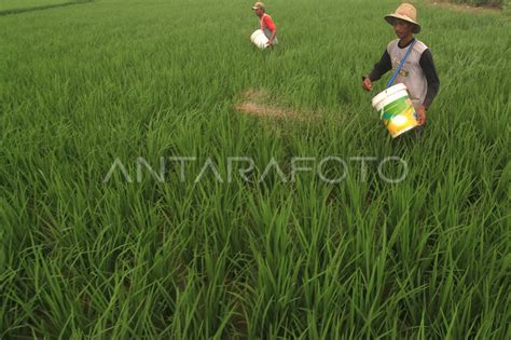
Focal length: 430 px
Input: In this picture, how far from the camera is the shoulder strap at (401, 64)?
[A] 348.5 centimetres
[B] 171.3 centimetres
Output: A
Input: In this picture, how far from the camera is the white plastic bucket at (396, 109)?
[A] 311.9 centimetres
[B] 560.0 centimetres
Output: A
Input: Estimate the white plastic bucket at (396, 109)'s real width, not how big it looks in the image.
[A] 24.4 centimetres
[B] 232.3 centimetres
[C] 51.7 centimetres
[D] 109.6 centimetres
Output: A
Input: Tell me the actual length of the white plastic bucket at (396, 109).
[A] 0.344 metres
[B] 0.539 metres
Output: A
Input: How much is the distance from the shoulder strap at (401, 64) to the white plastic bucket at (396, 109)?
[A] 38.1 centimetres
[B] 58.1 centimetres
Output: B
